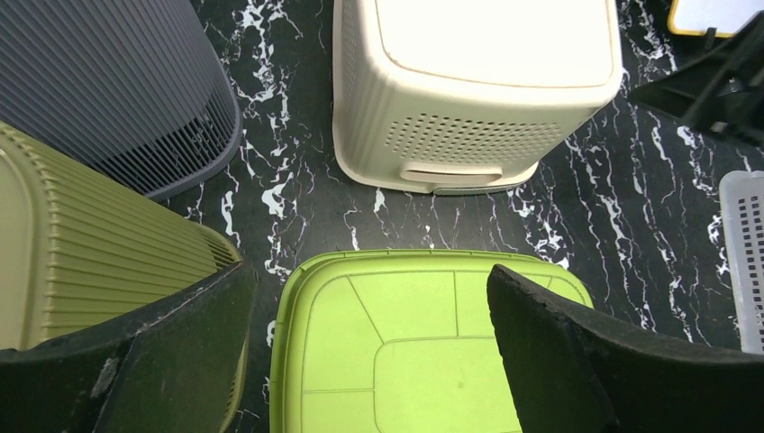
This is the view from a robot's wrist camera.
To line up with the lime-green container at <386, 365>, the gripper must shift right.
The Euclidean distance from the gripper fingertips to the cream perforated basket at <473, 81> is 9in.
Measured from the camera, the grey ribbed bin at <115, 87> is 11in away.
The forward distance from the fingertips along the gripper's axis to the lime-green container at <386, 365> is 2in.
The side of the gripper that the grey ribbed bin at <115, 87> is on is the left.
